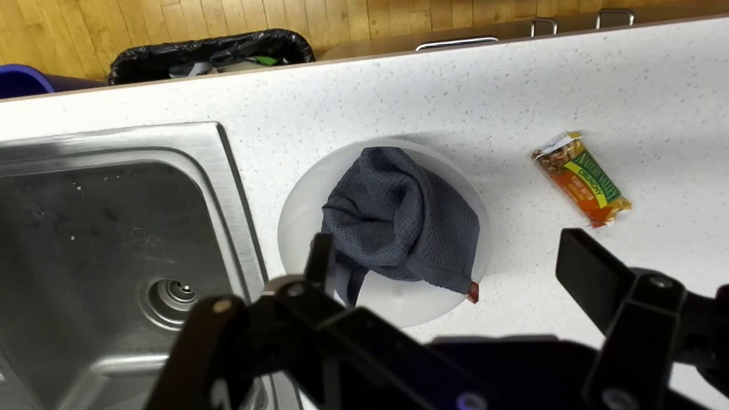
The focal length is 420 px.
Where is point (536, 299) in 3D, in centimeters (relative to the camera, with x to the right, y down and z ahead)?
(20.4, 11.3, 50.5)

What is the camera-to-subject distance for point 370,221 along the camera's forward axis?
435 mm

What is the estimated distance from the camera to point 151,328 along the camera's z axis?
68.3 centimetres

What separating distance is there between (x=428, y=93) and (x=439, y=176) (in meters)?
0.08

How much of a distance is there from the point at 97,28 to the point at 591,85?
4.881 feet

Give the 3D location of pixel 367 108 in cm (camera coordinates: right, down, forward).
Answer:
(0.0, -9.9, 42.1)

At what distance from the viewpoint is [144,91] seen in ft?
1.38

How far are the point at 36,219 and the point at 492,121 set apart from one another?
0.64 metres

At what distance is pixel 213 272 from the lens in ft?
1.89

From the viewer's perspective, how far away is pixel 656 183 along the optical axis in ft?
1.44

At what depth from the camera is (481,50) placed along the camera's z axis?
39.3cm

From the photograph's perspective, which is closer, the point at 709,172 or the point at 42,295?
the point at 709,172

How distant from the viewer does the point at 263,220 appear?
0.48 meters

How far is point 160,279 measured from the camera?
25.57 inches

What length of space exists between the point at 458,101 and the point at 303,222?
202 millimetres

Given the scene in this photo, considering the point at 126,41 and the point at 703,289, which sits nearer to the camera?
the point at 703,289

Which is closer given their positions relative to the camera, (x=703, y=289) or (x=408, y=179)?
(x=408, y=179)

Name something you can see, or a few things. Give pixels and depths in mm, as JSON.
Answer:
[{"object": "steel sink", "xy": [114, 228], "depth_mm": 596}, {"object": "bowl", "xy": [393, 302], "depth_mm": 477}, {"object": "towel", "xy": [410, 222], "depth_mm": 370}]
